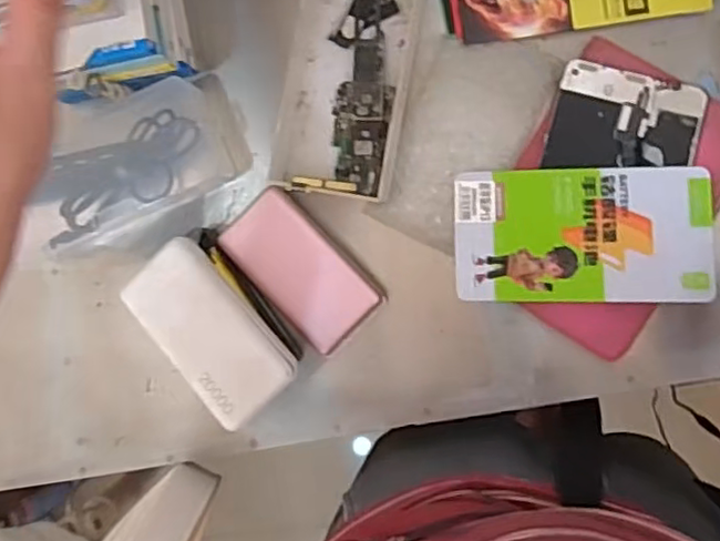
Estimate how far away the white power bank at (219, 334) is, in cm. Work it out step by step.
Opposite edges: (147, 261), (266, 407)
Physical size: about 13.8 cm
Size in pixels = sqrt((266 - 147)^2 + (407 - 261)^2) = 188 px
Focal length: about 690 px
Depth = focal length * physical size / size in pixels = 690 * 13.8 / 188 = 50.6 cm
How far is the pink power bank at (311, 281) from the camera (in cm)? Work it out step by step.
Opposite edges: (243, 213), (357, 327)
Physical size: about 12.9 cm
Size in pixels = sqrt((357 - 243)^2 + (327 - 213)^2) = 161 px
Depth = focal length * physical size / size in pixels = 690 * 12.9 / 161 = 55.3 cm
